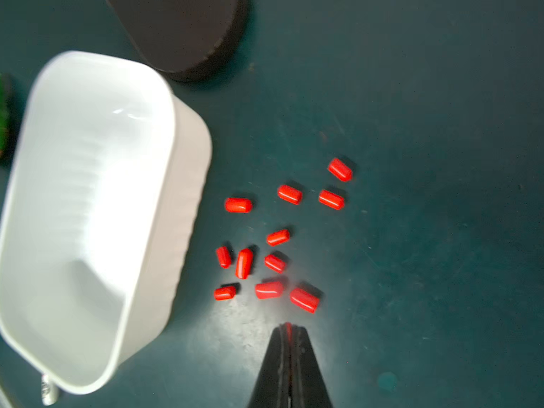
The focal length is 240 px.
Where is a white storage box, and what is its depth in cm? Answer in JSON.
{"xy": [112, 159], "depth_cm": 28.1}
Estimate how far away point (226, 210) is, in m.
0.233
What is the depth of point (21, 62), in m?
0.343
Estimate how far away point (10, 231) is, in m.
0.238
